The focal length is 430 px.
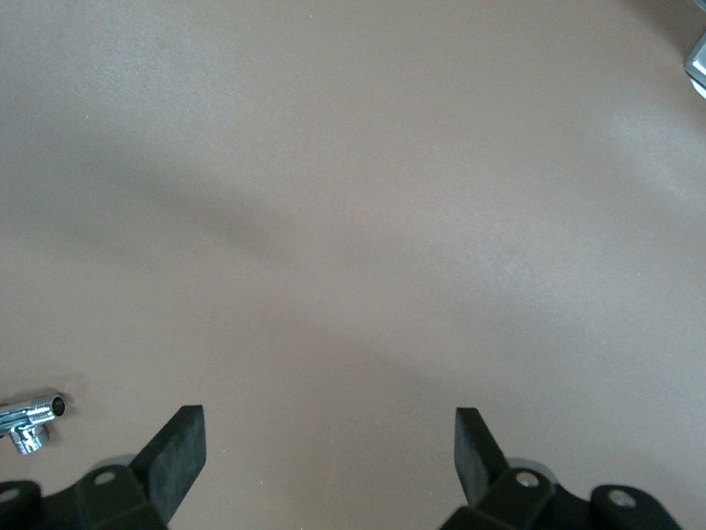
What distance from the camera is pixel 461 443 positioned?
0.463 ft

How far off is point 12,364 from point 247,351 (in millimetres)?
172

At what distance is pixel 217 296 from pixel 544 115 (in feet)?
0.90

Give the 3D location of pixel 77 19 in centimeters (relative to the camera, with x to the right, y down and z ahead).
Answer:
(-17.6, -15.8, 26.8)

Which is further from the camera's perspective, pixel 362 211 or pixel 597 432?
pixel 597 432

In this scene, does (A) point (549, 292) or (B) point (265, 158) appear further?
(A) point (549, 292)

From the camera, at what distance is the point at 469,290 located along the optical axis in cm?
33.3

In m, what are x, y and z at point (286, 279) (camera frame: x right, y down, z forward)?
(-0.052, 0.008, 0.318)

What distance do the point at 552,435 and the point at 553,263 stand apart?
0.15 meters

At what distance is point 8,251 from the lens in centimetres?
29.5

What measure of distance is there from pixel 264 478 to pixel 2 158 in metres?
0.30

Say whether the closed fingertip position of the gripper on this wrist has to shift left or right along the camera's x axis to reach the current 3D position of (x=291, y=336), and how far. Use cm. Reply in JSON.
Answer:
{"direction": "left", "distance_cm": 3.9}

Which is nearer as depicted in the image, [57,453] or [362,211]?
[362,211]

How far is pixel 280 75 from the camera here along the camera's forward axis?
0.29 meters

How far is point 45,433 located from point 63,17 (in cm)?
29.4

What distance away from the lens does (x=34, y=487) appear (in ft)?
0.33

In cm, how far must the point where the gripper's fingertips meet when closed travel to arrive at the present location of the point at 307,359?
17.2

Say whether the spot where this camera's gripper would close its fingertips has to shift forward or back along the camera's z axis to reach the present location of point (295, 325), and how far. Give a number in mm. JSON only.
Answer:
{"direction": "forward", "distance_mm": 163}

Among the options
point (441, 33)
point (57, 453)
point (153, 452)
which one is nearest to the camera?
point (153, 452)

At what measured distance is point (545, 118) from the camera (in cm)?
30.9

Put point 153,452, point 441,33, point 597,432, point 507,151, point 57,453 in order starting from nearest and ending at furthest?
point 153,452 < point 441,33 < point 507,151 < point 57,453 < point 597,432

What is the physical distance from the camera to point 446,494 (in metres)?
0.38

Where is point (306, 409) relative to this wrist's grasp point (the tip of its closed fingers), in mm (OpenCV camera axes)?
(-30, 50, 179)

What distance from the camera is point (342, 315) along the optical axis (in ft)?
1.08

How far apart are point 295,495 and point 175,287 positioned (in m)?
0.20

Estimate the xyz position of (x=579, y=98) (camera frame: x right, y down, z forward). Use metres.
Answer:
(0.162, -0.124, 0.308)

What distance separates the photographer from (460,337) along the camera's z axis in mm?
342
